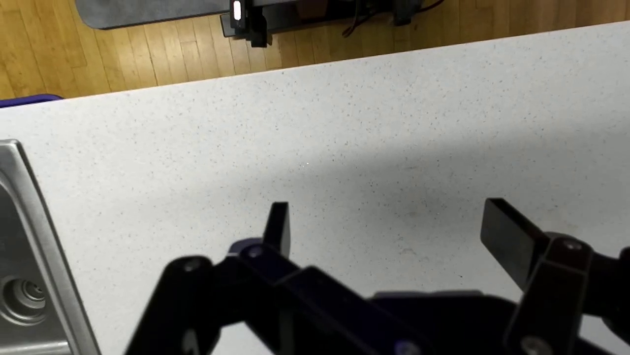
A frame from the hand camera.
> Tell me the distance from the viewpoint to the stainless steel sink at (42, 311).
around 71.9 cm
